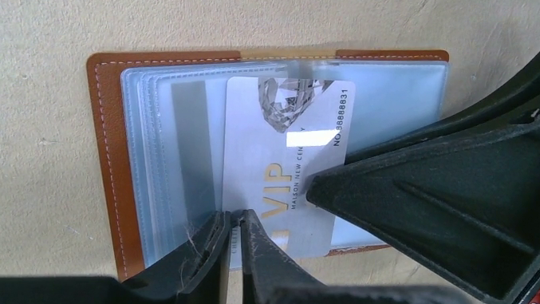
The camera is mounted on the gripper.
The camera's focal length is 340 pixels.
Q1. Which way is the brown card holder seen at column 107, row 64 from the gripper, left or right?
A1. Left, I think.

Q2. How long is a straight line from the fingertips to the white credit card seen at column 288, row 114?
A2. It's 49mm.

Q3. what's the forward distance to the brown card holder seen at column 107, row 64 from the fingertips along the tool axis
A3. I'd say 30mm.

